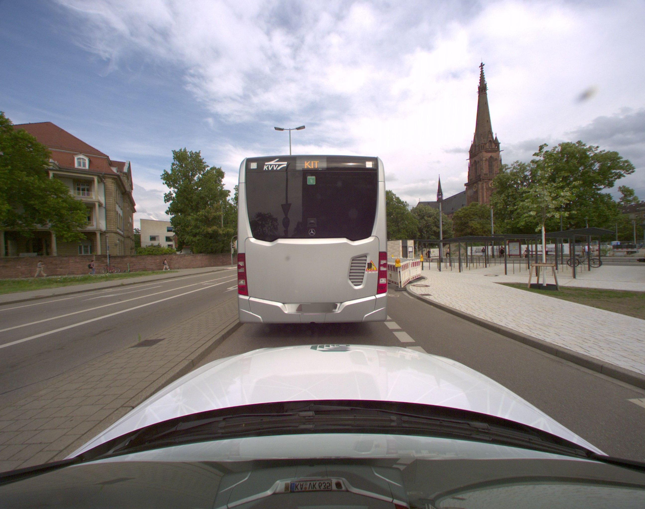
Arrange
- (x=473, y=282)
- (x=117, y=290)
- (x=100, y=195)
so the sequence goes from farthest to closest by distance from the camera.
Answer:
1. (x=100, y=195)
2. (x=117, y=290)
3. (x=473, y=282)

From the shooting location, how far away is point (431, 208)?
76405mm

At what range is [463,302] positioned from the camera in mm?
6846

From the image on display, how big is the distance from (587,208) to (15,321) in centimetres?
6353

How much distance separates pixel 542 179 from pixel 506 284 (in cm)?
466

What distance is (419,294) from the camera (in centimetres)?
819

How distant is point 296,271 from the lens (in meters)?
3.93

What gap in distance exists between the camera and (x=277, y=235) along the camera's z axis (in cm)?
396

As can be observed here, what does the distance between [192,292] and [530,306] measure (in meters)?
12.7

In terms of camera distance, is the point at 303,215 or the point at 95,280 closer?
the point at 303,215

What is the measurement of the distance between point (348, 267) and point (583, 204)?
6040cm

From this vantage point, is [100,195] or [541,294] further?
[100,195]

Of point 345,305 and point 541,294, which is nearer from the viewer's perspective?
point 345,305

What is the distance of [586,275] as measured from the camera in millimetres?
13223

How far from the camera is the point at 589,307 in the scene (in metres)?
6.16

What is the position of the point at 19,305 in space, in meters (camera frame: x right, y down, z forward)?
(-13.17, 2.24, 10.35)

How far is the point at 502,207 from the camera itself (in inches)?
2061

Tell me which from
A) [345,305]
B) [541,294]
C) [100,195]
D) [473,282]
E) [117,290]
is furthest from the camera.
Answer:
[100,195]

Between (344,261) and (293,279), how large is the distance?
2.91 feet

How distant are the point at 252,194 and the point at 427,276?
12.6 meters

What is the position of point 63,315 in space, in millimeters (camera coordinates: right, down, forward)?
(-8427, 1959, 7709)

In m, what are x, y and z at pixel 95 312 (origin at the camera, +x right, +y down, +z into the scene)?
(-7.54, 1.91, 7.86)

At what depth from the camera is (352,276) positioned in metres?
3.95
